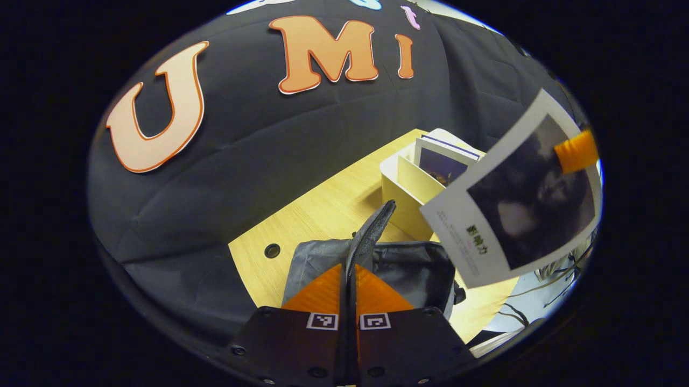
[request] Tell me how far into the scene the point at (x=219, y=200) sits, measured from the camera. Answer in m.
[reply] 0.393 metres
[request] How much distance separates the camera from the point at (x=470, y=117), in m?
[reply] 0.889 metres
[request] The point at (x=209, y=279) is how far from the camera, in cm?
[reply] 43.9 centimetres
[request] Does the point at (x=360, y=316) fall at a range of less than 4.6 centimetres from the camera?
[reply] no
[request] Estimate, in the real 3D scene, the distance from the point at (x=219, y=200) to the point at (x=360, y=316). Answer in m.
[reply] 0.489 metres
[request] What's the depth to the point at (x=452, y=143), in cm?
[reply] 47.1 centimetres
